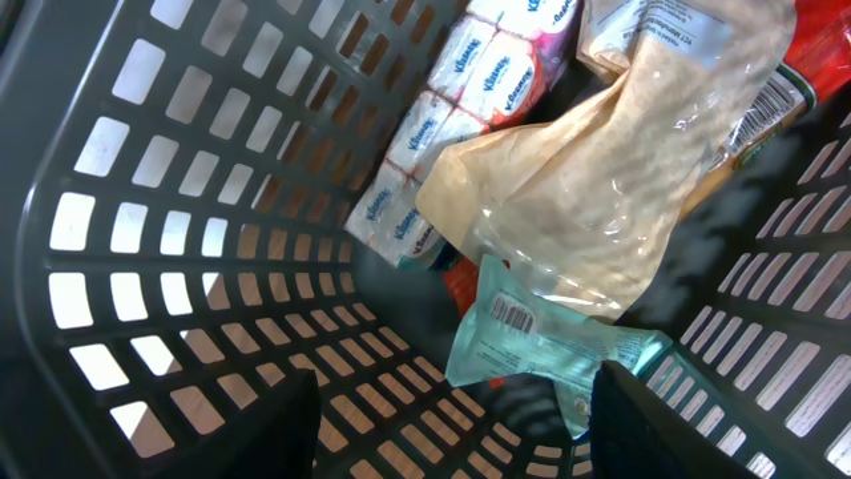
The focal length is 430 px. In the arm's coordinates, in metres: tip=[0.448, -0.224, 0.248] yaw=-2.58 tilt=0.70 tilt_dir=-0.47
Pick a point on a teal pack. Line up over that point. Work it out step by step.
Teal pack: pixel (524, 334)
Going straight down, the gripper lands at: (531, 341)
Gap right in the image ≈ -0.003 m
Gap up in the image ≈ 0.003 m
Image right, in the arm's axes = (cos(yaw), sin(yaw)) = (cos(-2.58), sin(-2.58)) = (-0.846, -0.533)
Image up, in the arm's axes = (-sin(yaw), cos(yaw)) = (0.533, -0.846)
Move = gap right × image right + gap up × image up = -0.003 × (-0.846, -0.533) + 0.003 × (0.533, -0.846) = (0.004, -0.001) m
New position = tip + move = (0.448, -0.224) + (0.004, -0.001) = (0.452, -0.225) m
Length of the move = √(0.004² + (-0.001)²) = 0.004 m
Already lined up (within 0.02 m)? 0.004 < 0.02, so yes
